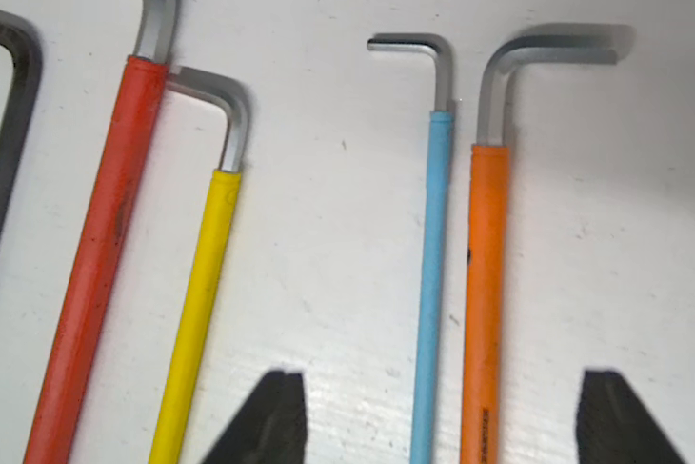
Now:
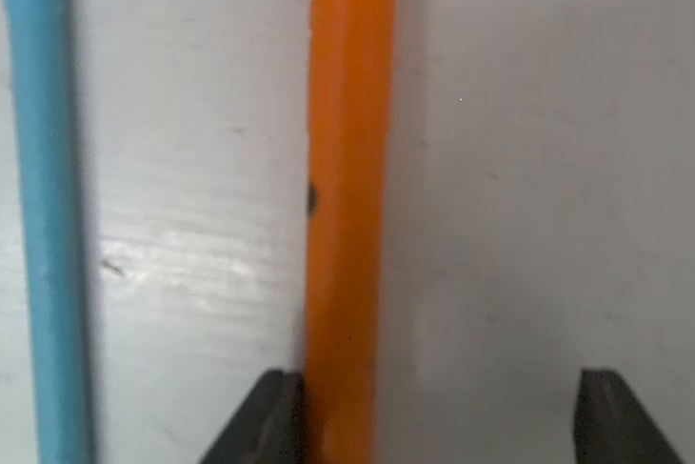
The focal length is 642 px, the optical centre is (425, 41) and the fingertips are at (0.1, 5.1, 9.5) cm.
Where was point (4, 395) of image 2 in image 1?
[394, 381]
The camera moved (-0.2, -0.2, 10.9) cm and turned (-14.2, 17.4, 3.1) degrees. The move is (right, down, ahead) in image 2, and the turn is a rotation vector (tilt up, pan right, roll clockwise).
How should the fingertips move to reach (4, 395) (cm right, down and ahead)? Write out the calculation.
Match in image 1: (394, 381)
Lens distortion: small
Corrected for the turn = (394, 381) rotated by (14.2, -17.4, -3.1) degrees = (215, 216)
Disparity in x = 215 - 4 = 211 px
Pixels from centre = 215 - 425 = -210 px
Depth = (focal length * move right - pixels from centre * move ahead) / disparity = (642 * (-0.2) - (-210) * 10.9) / 211 = (-128.4 - (-2289)) / 211 = 2160.6 / 211 = 10.2 cm
Right of the camera ≈ -6.7 cm
Down from the camera ≈ 5.3 cm
Offset = (right, down, depth) - fingertips = (-6.7, 5.3, 10.2) - (0.1, 5.1, 9.5) = (-6.8, 0.2, 0.7) cm
Would closing now pinch that exact spot? no
